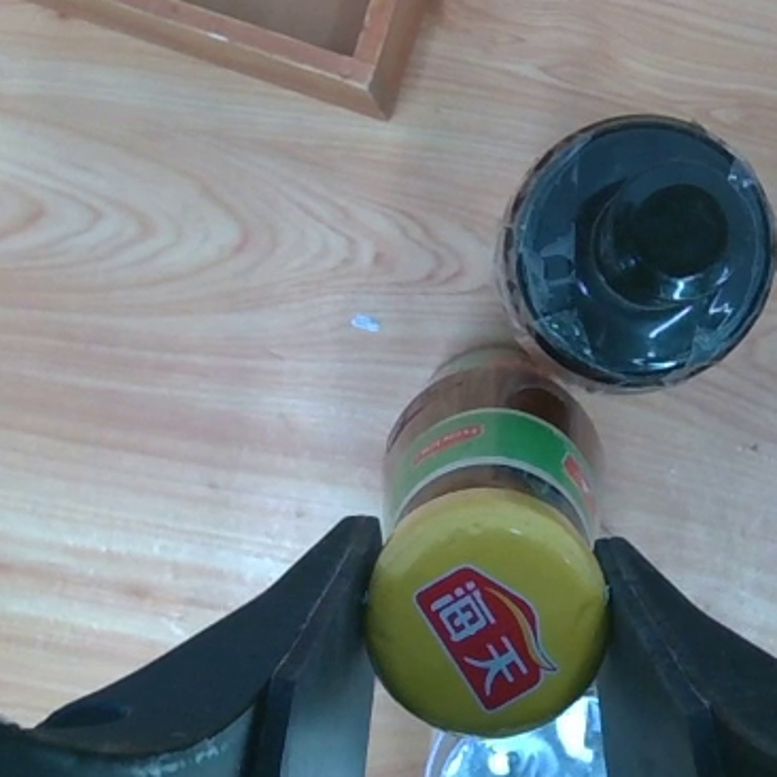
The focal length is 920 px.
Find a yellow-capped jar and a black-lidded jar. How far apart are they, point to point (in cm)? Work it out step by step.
Yellow-capped jar: at (489, 580), depth ≈ 11.8 cm
Black-lidded jar: at (640, 223), depth ≈ 17.0 cm
Gap across the image ≈ 6.4 cm
Depth gap = 17.0 − 11.8 = 5.2 cm
Straight-line distance = √(gap across the image² + depth gap²) = √(6.4² + 5.2²) = 8.2 cm
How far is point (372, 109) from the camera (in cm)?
27.4
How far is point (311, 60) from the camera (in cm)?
24.5
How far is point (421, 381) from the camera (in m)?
0.305
